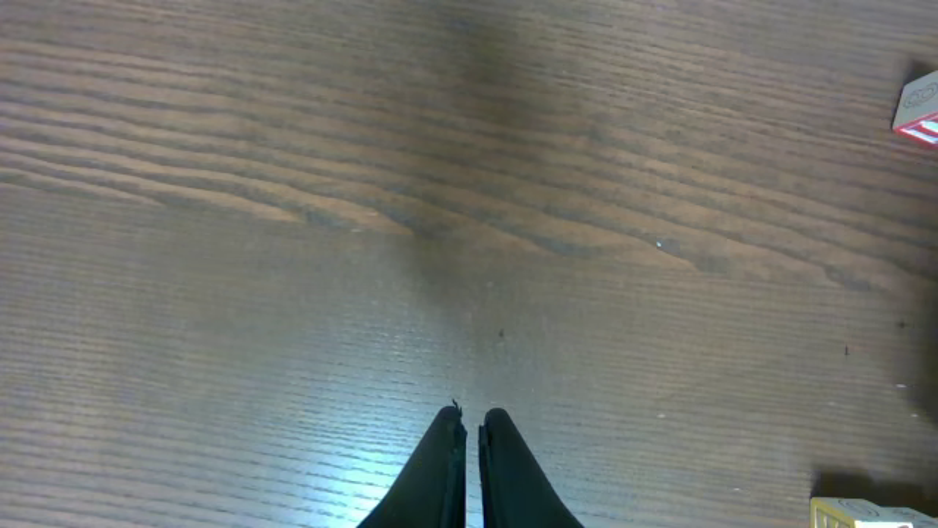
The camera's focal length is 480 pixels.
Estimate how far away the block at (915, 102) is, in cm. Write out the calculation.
Actual size ≈ 3.4 cm
Endpoints: (915, 81), (915, 140)
Size in pixels = 140 − 81 = 59 px
Distance = focal length × actual size / size in pixels = 480 × 3.4 / 59 = 27.7 cm
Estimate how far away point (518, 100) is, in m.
0.272
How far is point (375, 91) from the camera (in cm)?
26.7
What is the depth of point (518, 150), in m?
0.270
